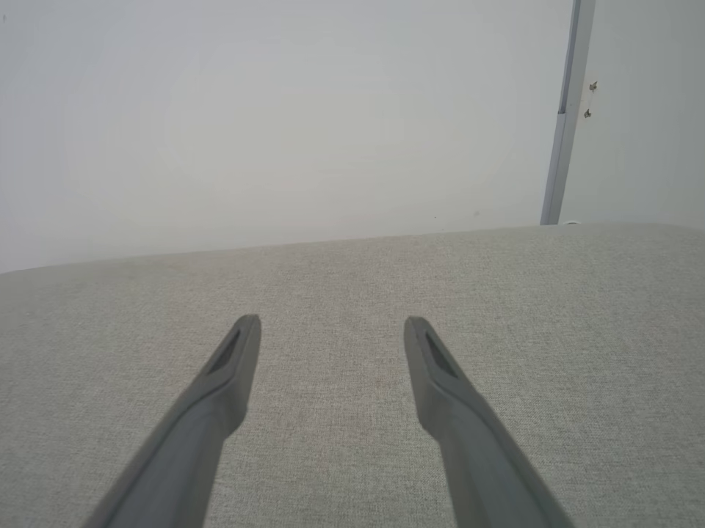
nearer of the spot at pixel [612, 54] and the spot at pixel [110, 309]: the spot at pixel [110, 309]
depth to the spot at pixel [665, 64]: 53.8 centimeters
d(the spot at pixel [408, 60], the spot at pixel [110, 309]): 48.3 centimeters
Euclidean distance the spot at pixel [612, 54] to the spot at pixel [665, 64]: 8.1 centimeters
